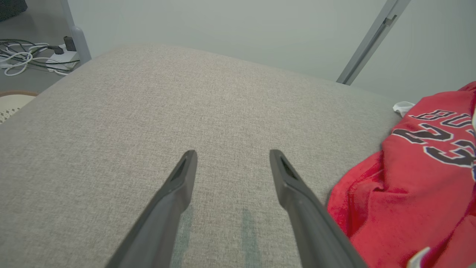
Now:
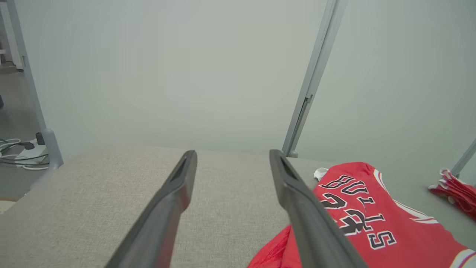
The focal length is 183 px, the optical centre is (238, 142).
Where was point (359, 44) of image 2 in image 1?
out of view
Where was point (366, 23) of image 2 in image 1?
out of view
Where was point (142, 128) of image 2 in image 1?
[179, 34]
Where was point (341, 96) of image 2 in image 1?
[431, 22]
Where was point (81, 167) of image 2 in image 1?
[121, 55]
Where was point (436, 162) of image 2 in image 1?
out of view
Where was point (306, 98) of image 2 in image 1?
[387, 19]
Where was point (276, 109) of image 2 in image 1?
[343, 27]
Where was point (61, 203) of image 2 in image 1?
[105, 86]
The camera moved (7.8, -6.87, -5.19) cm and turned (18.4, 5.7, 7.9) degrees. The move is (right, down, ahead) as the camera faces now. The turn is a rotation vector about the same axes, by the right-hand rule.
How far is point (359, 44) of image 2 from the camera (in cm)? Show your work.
Same point in image 1: out of view, so can't triangulate
Estimated depth ≈ 65.3 cm
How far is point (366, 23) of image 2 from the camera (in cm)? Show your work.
Same point in image 1: out of view, so can't triangulate
Estimated depth ≈ 62.2 cm
